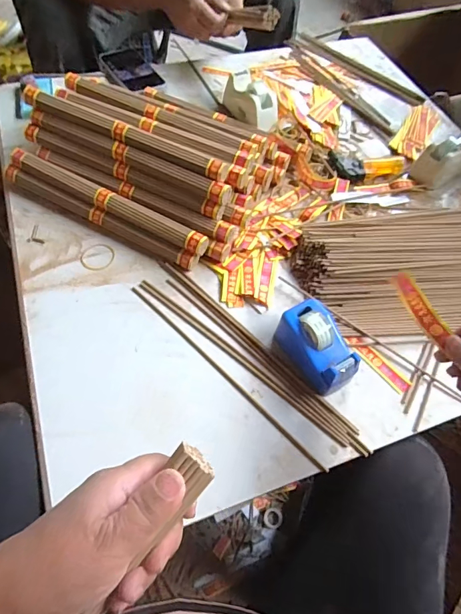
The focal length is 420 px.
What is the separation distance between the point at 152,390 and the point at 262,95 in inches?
20.15

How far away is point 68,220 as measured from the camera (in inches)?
23.26

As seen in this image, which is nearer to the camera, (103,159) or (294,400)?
(294,400)

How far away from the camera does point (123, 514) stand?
0.216m

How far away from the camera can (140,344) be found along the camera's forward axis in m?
0.492

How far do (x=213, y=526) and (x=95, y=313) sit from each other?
0.498 meters

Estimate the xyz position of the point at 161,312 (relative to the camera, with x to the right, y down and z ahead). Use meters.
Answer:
(-0.087, 0.007, 0.523)

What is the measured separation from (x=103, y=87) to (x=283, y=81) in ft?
1.151

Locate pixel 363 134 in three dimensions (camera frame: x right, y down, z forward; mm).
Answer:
(237, -308, 741)

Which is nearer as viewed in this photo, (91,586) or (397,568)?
(91,586)

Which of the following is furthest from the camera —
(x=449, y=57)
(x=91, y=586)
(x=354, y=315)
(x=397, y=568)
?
(x=449, y=57)

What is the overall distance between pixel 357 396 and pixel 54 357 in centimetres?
34.9

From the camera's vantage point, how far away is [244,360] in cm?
49.4

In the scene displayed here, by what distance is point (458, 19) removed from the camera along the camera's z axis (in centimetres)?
110.2

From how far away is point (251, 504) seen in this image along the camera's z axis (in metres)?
0.796

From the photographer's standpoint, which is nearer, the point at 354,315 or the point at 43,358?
the point at 43,358

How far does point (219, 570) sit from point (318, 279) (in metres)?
0.561

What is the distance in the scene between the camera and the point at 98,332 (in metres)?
0.495

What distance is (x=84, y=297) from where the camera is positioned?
20.66 inches

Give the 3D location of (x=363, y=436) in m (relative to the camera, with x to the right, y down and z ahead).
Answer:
(0.146, 0.142, 0.454)

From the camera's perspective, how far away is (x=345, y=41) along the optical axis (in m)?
0.941

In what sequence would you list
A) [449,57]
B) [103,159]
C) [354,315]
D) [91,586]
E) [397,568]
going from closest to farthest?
[91,586], [397,568], [354,315], [103,159], [449,57]

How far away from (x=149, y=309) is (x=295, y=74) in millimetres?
597
